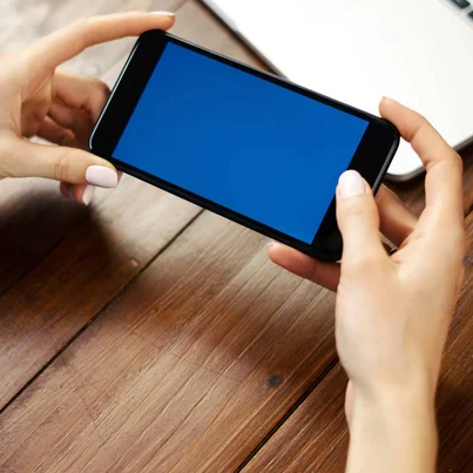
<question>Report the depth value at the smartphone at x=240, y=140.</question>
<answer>60.6 centimeters</answer>
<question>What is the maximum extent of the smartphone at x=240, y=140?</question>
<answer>16.0 centimeters</answer>
